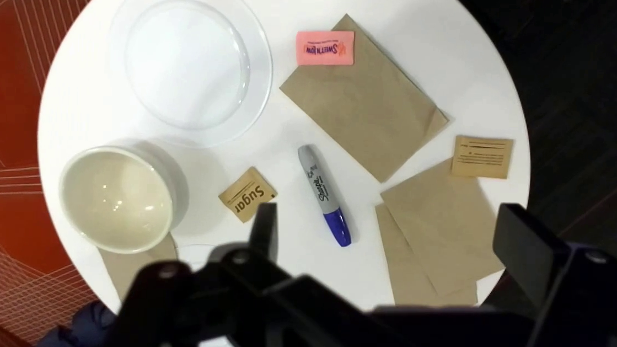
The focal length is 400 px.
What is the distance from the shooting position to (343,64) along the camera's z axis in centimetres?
44.2

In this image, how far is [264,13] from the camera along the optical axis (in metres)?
0.432

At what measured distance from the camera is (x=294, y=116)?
18.40 inches

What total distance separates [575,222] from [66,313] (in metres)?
1.516

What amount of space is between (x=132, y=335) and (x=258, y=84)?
15.59 inches

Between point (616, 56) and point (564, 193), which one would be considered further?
point (564, 193)

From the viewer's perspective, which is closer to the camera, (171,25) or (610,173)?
(171,25)

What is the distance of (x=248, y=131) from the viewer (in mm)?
478

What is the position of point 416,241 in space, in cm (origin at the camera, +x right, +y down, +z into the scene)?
(13.5, 8.5, 50.8)

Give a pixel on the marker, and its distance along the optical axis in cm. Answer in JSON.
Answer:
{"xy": [318, 185], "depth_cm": 48.2}

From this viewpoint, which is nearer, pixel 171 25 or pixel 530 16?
pixel 171 25

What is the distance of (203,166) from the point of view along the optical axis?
0.499 m

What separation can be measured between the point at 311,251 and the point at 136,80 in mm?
297

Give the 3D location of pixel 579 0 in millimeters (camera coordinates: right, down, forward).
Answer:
(751, -479, 1118)

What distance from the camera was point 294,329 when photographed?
87 millimetres

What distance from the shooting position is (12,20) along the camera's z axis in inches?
31.25

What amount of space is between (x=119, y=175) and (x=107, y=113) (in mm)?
76

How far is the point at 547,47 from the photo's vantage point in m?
1.167
